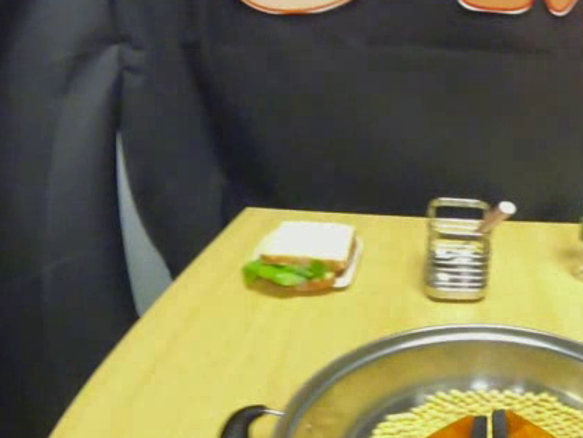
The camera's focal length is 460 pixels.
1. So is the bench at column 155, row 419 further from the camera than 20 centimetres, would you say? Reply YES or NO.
YES
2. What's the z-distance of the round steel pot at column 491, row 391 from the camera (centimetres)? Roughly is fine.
28
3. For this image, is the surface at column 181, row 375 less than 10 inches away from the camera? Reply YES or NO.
NO
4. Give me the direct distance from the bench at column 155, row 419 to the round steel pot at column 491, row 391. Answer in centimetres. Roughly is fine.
29
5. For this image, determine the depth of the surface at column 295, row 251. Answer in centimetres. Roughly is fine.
54
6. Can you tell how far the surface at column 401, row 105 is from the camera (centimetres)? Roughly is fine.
71
